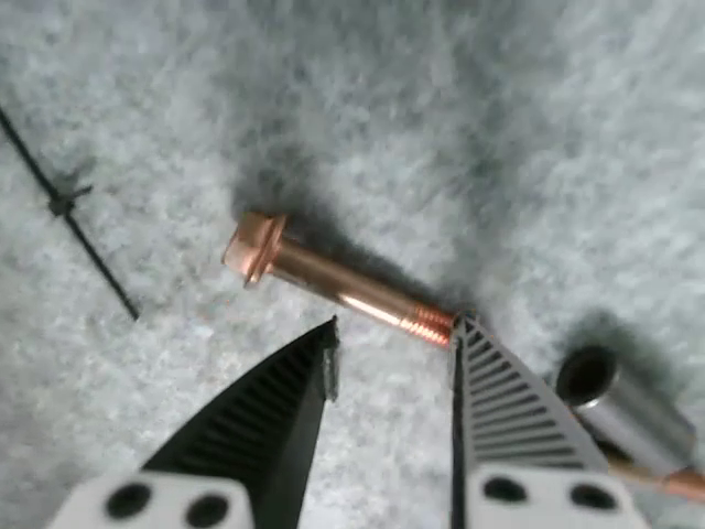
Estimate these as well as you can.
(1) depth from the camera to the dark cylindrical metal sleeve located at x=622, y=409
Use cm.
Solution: Approximately 11.5 cm.
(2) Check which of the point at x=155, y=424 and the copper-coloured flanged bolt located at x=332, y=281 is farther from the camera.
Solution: The point at x=155, y=424.
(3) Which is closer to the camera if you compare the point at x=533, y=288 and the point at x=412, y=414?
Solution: The point at x=533, y=288.
